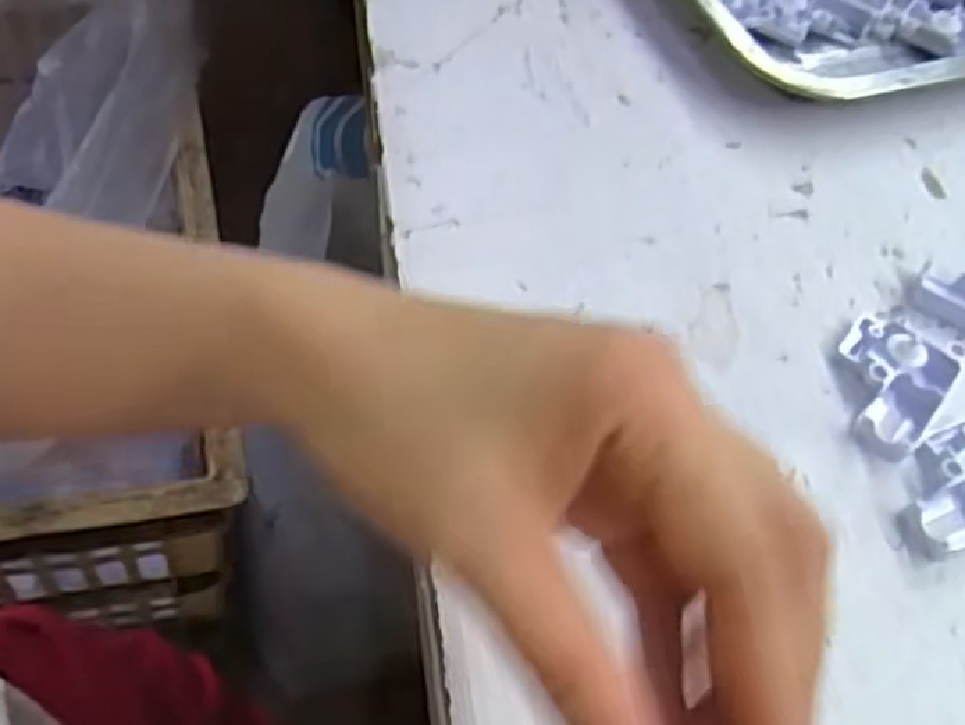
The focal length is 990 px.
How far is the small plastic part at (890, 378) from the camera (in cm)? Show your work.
Edge pixels: (924, 332), (860, 444)
Physical span ≈ 4.4 cm
Span in the image = √((924 − 860)² + (444 − 332)²) = 129 px
Distance from the camera = focal length × physical span ÷ span in the image = 990 × 4.4 ÷ 129 = 33.8 cm
